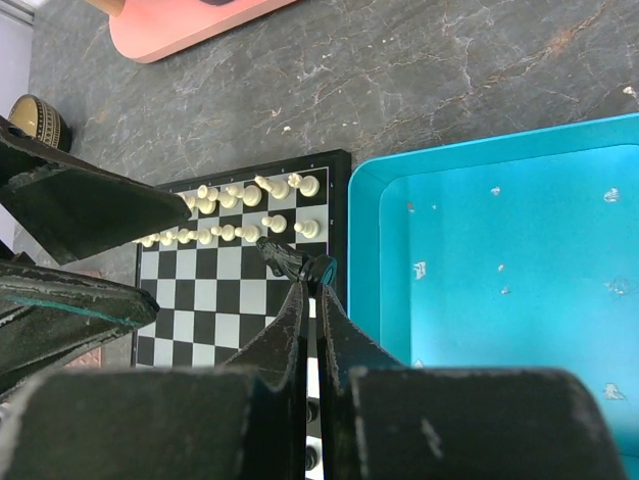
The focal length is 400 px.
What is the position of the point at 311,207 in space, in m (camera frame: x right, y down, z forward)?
(-0.007, -0.028, 0.344)

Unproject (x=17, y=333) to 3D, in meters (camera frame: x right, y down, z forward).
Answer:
(-0.096, 0.030, 0.125)

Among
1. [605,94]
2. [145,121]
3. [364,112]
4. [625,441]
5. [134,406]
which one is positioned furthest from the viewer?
[145,121]

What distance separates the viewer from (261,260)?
1.206 feet

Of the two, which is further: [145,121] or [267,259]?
[145,121]

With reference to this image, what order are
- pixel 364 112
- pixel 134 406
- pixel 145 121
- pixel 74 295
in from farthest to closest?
pixel 145 121
pixel 364 112
pixel 74 295
pixel 134 406

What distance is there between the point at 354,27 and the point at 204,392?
1.273 ft

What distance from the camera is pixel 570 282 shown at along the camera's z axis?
251 mm

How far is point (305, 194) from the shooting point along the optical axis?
1.125 feet

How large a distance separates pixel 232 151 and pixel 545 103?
0.292 metres

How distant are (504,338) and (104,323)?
0.243 meters

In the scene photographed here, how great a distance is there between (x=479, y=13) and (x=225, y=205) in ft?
0.887

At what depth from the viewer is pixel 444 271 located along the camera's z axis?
0.293 m

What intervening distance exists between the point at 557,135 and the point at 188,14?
407 mm

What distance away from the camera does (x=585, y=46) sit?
0.860 feet

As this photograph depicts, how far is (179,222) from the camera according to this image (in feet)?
0.640

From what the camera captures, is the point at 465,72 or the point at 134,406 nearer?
the point at 134,406

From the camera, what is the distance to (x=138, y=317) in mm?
131

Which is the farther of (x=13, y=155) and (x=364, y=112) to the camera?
(x=364, y=112)

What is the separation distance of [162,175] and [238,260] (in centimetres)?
18.4

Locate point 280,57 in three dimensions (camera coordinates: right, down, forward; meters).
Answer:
(-0.040, -0.184, 0.403)

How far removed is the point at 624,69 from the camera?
0.819ft

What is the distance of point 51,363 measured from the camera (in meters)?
0.133
